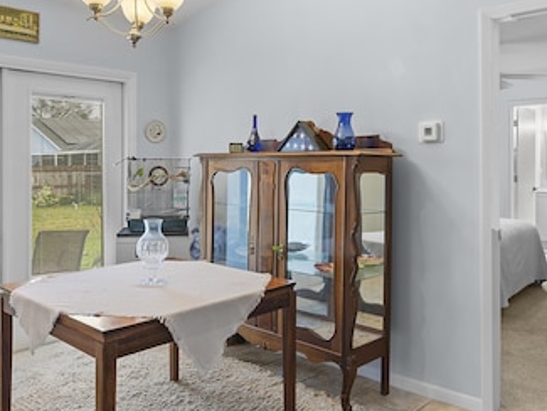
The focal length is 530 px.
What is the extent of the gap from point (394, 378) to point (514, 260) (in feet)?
6.88

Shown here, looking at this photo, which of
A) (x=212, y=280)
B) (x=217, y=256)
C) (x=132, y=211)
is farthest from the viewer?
(x=132, y=211)

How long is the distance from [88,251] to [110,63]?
1416 millimetres

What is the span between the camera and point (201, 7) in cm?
403

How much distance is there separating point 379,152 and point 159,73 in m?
2.29

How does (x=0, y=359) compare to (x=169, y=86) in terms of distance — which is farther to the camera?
(x=169, y=86)

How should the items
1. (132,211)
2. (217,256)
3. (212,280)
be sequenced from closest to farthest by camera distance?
(212,280) → (217,256) → (132,211)

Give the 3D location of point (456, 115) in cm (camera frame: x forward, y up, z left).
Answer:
(264, 46, -94)

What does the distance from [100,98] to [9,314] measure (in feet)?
6.80

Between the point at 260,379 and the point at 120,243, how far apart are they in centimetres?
144

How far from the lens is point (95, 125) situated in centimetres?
400

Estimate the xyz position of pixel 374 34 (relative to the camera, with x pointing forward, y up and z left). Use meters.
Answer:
(2.96, 0.99, -0.58)

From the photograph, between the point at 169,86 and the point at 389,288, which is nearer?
the point at 389,288

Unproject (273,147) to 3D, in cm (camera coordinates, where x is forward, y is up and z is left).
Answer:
(344, 38, -1)

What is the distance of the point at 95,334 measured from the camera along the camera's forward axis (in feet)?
6.02

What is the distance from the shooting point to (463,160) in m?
2.64

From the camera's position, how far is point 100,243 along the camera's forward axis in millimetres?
4115

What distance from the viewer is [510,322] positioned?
4.12m

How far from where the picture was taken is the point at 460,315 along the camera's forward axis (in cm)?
274

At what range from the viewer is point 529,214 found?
7.18 m

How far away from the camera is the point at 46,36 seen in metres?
3.62

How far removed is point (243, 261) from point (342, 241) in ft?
2.82
